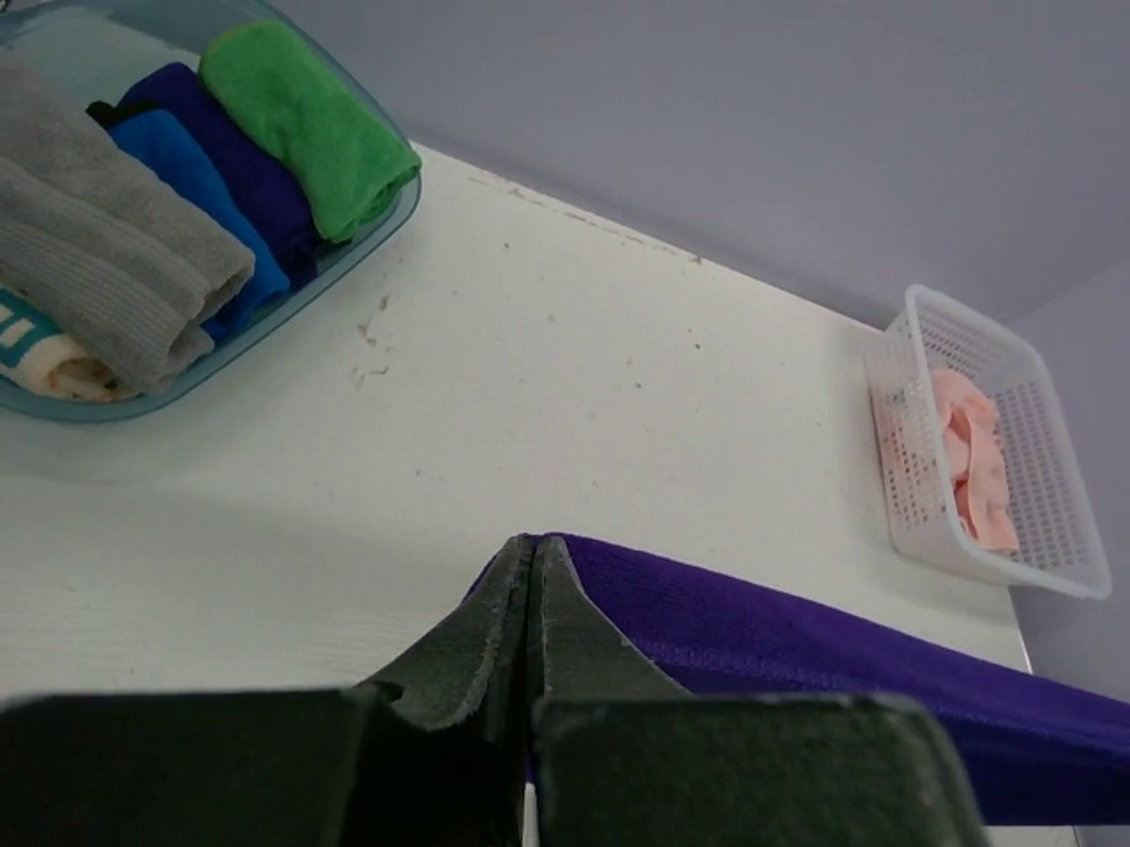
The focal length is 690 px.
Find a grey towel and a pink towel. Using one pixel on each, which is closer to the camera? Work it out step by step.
Grey towel: pixel (103, 247), depth ≈ 34.6 cm
Pink towel: pixel (966, 413), depth ≈ 81.3 cm
Depths: 34.6 < 81.3
Answer: grey towel
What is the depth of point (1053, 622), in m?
0.83
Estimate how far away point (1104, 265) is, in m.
0.86
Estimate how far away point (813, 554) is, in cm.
70.3
